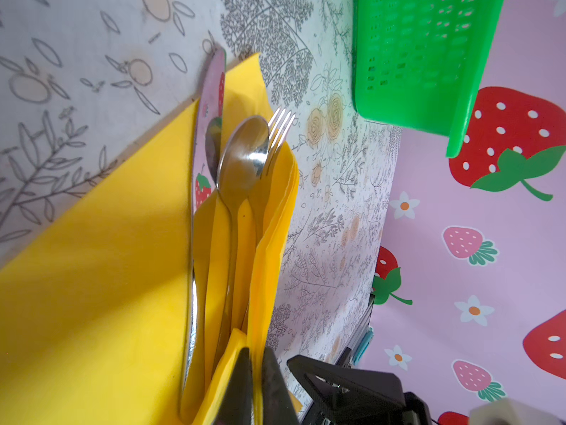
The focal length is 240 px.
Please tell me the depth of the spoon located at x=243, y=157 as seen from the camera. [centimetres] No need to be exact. 12 cm
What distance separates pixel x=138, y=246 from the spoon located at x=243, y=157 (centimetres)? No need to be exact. 6 cm
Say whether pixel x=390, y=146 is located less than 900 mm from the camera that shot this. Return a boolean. true
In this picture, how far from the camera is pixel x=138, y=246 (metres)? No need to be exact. 0.09 m
